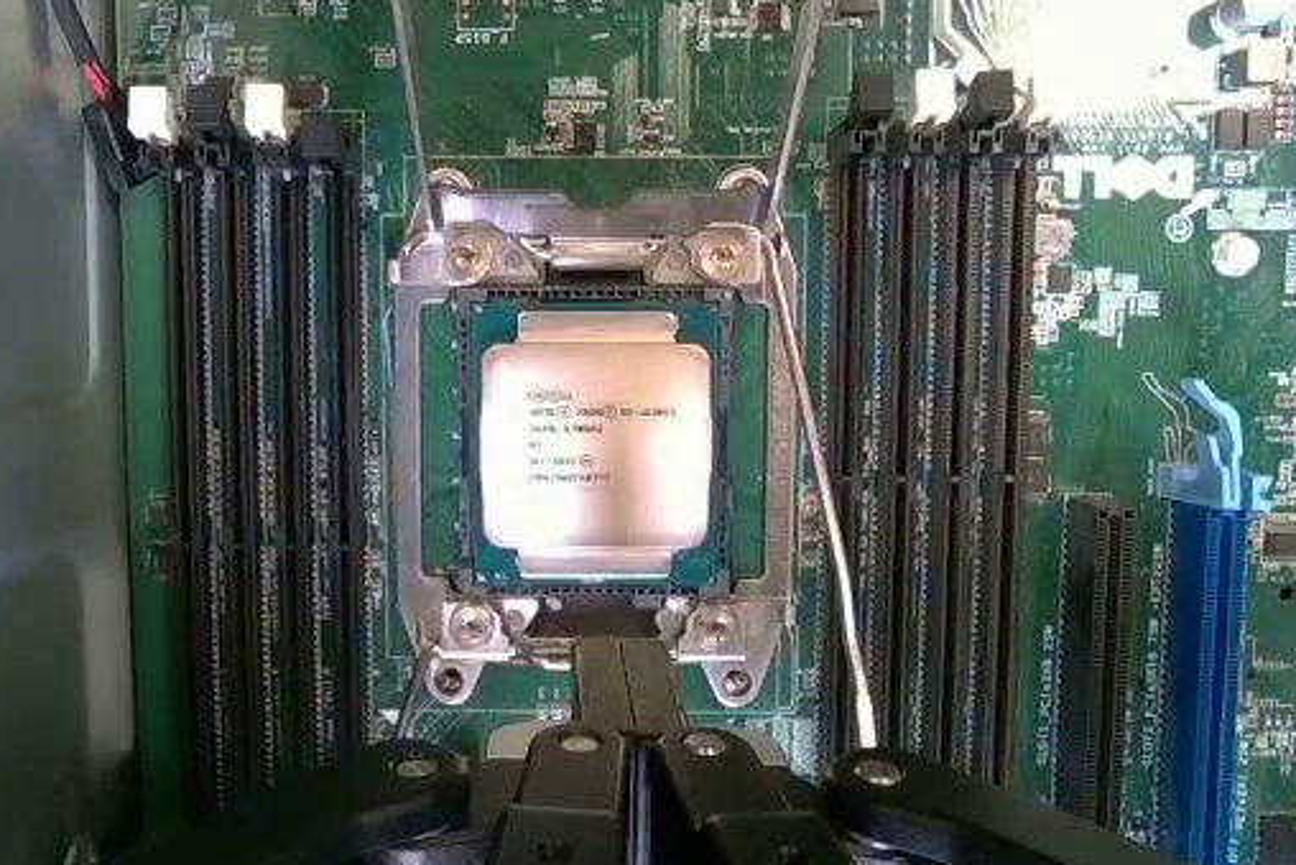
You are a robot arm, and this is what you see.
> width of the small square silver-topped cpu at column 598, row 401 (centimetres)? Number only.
4.3
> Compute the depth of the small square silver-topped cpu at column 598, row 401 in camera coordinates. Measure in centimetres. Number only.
18.7
